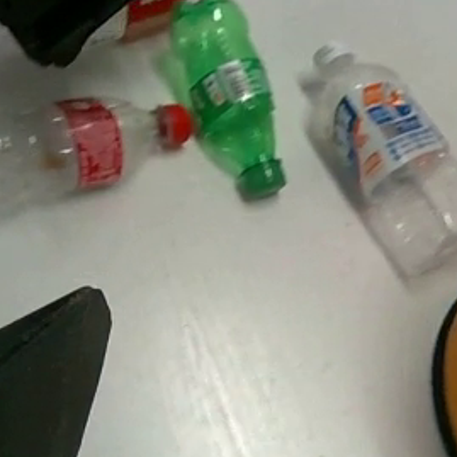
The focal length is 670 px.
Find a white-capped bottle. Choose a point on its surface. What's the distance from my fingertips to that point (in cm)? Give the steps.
Where the fingertips would meet: at (284, 306), depth: about 14.9 cm
White-capped bottle: at (423, 209), depth: about 48.7 cm
Ahead = object depth - fingertip depth = 48.7 - 14.9 = 33.8 cm
Right of the fingertips: about 8.7 cm
Down from the fingertips: about -3.3 cm
Total distance = sqrt(ahead^2 + right^2 + down^2) = sqrt(33.8^2 + 8.7^2 + (-3.3)^2) = 35.1 cm
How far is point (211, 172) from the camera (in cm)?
50.6
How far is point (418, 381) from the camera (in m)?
0.470
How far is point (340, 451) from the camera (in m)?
0.433
